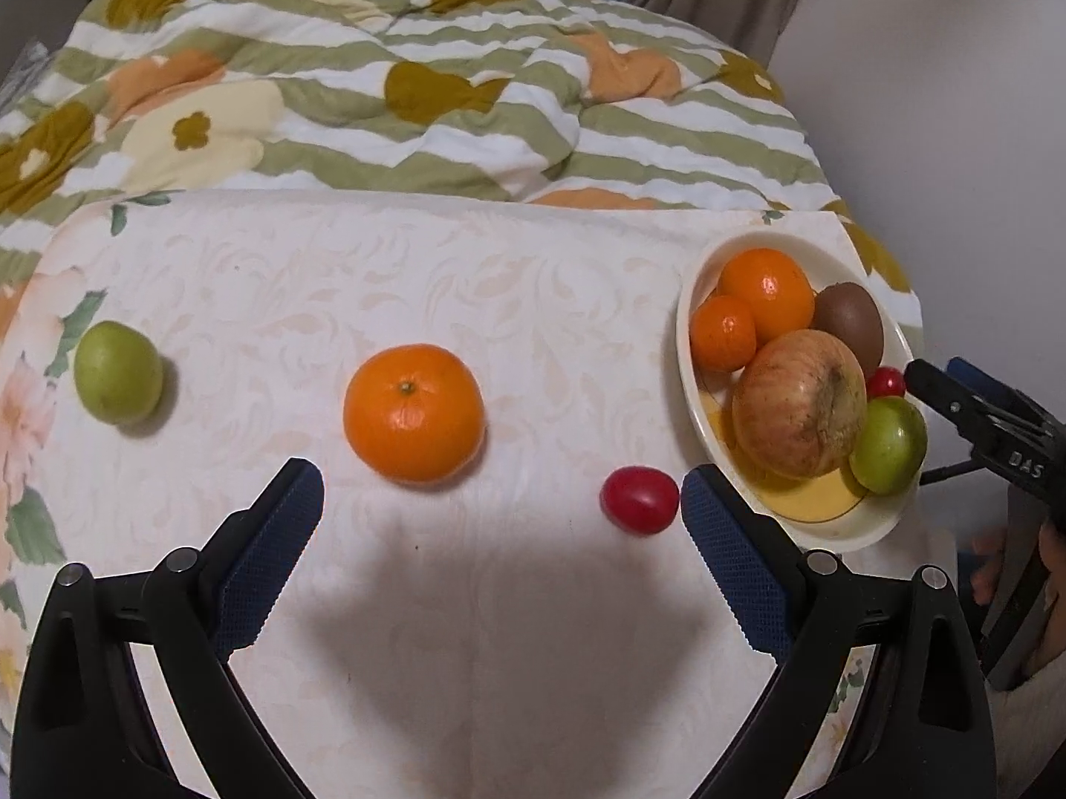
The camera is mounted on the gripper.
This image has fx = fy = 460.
Left/right direction to push the green fruit at [118, 382] to the red cherry tomato at [639, 500]: right.
In this photo, the way the green fruit at [118, 382] must go, left or right, to reach the orange at [415, 422] is right.
In image terms, the vertical direction the green fruit at [118, 382] must move to reach the cream bowl at [842, 530] is down.
Since the cream bowl at [842, 530] won't move, the green fruit at [118, 382] must go to the right in the image to meet it.
